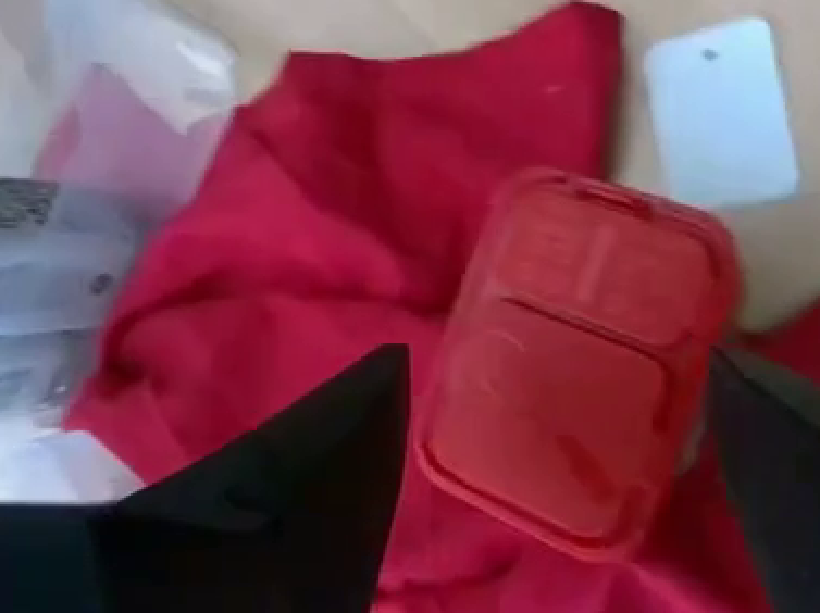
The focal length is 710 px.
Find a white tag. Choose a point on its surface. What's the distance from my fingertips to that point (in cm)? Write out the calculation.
Where the fingertips would meet: pixel (537, 378), depth: about 11.0 cm
White tag: pixel (723, 114), depth: about 19.7 cm
Forward = object depth - fingertip depth = 19.7 - 11.0 = 8.7 cm
Right of the fingertips: about 6.0 cm
Down from the fingertips: about -5.9 cm
Distance = sqrt(forward^2 + right^2 + down^2) = sqrt(8.7^2 + 6.0^2 + (-5.9)^2) = 12.1 cm
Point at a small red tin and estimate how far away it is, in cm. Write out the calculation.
Position in the image: (575, 357)
Edge pixels: (521, 532), (631, 193)
Size in pixels = sqrt((631 - 521)^2 + (532 - 193)^2) = 356 px
True size: about 6.2 cm
Depth = focal length * true size / size in pixels = 710 * 6.2 / 356 = 12.4 cm
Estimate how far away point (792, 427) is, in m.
0.078
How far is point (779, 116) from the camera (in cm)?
19.1
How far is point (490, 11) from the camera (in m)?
0.228
